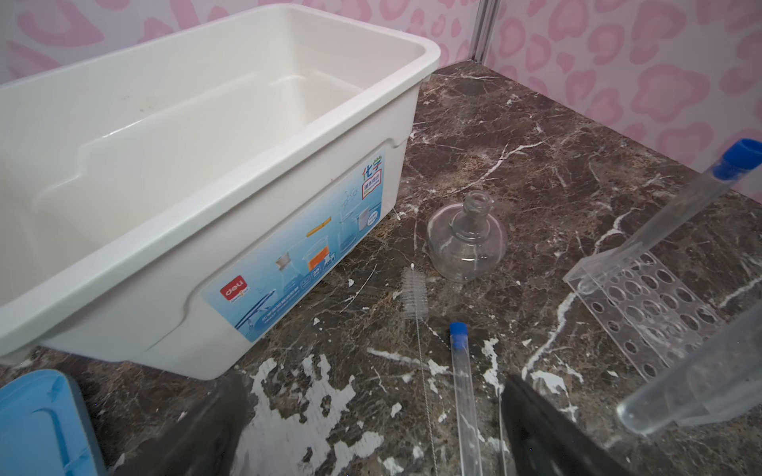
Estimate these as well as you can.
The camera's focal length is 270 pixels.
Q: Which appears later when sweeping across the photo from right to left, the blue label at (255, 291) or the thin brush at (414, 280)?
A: the blue label
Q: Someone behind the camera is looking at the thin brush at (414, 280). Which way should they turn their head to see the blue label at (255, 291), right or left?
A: left
